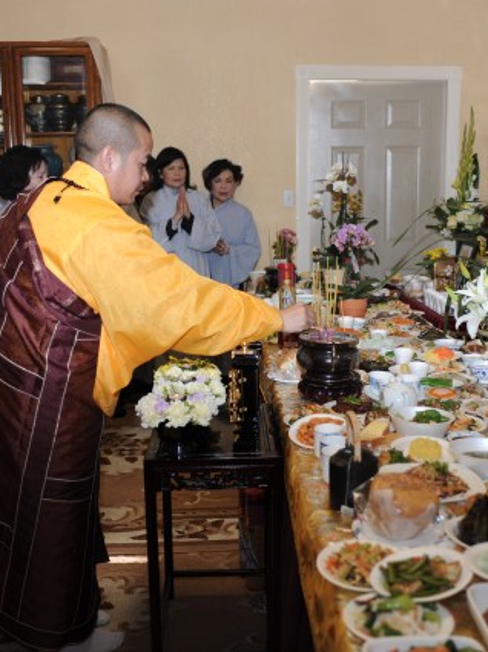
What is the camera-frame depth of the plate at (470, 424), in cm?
199.3
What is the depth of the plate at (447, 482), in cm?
158.8
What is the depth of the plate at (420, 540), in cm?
142.2
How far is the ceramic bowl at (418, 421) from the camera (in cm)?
196.4
